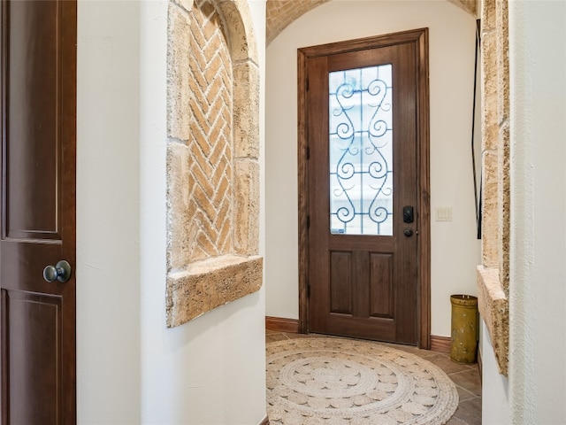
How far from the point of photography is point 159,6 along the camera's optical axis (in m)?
1.17

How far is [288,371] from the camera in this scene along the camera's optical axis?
8.31 ft

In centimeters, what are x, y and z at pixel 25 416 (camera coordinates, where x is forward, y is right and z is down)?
(139, -92, 73)

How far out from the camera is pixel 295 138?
341cm

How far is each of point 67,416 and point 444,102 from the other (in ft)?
9.78

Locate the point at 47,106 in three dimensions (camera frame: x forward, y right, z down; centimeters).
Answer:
(131, -79, -36)

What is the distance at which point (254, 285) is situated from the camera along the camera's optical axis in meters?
1.69

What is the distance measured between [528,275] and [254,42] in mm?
1410

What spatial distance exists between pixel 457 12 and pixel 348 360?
2.69 m

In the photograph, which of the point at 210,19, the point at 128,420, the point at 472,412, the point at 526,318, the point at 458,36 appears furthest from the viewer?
the point at 458,36

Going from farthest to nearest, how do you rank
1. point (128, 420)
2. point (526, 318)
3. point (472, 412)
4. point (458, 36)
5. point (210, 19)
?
point (458, 36) > point (472, 412) > point (210, 19) > point (128, 420) > point (526, 318)

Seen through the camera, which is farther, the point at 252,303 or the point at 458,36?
the point at 458,36

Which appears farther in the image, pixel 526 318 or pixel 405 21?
pixel 405 21

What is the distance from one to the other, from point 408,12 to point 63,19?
264cm

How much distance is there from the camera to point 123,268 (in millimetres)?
1144

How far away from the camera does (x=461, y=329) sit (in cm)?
271

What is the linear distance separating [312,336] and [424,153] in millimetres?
1743

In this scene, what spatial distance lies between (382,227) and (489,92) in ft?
5.89

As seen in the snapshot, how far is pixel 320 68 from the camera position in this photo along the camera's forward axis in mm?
3316

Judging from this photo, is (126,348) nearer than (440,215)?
Yes

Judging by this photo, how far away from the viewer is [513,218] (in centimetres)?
88

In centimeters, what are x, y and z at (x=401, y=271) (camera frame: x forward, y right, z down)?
(307, 94, 46)

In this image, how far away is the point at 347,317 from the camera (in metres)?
3.24
